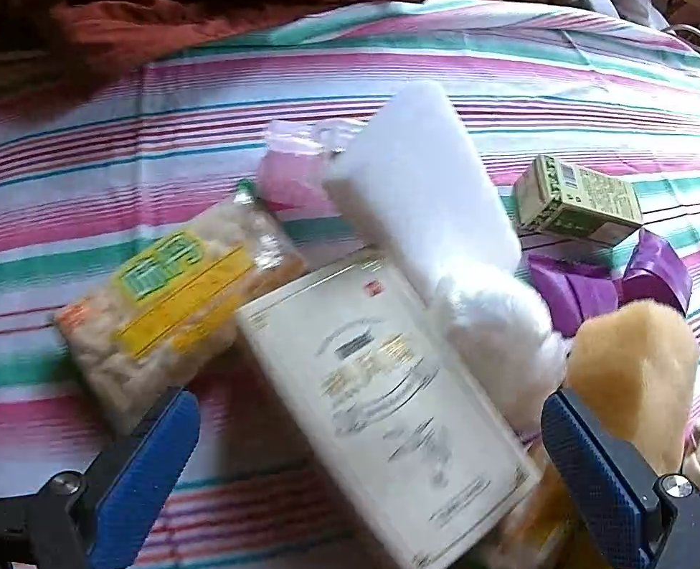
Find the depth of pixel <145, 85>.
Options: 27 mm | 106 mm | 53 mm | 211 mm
211 mm
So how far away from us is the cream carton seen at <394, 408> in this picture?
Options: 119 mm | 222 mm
119 mm
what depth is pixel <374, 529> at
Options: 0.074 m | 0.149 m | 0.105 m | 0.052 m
0.105 m
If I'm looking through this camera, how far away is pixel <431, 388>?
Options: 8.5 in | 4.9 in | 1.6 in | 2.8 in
4.9 in
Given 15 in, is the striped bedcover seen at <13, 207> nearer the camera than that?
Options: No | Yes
Yes
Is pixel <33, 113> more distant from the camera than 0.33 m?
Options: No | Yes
No
